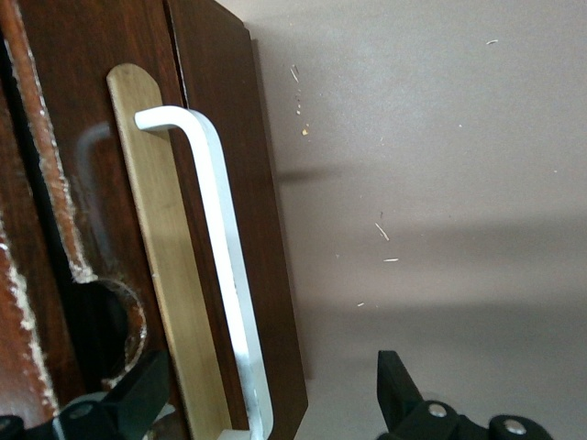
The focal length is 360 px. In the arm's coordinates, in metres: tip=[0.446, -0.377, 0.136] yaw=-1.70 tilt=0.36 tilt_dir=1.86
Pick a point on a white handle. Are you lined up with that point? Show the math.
White handle: pixel (166, 116)
Going straight down, the gripper lands at: (339, 259)
Gap right in the image ≈ -0.039 m
Gap up in the image ≈ 0.108 m
Image right, in the arm's axes = (cos(yaw), sin(yaw)) = (cos(-1.70), sin(-1.70)) = (-0.129, -0.992)
Image up, in the arm's axes = (-sin(yaw), cos(yaw)) = (0.992, -0.129)
Move = gap right × image right + gap up × image up = -0.039 × (-0.129, -0.992) + 0.108 × (0.992, -0.129) = (0.112, 0.025) m
New position = tip + move = (0.446, -0.377) + (0.112, 0.025) = (0.558, -0.352) m
Distance to move = √(0.112² + 0.025²) = 0.115 m
Lined up (within 0.02 m)? 0.115 ≥ 0.02, so no
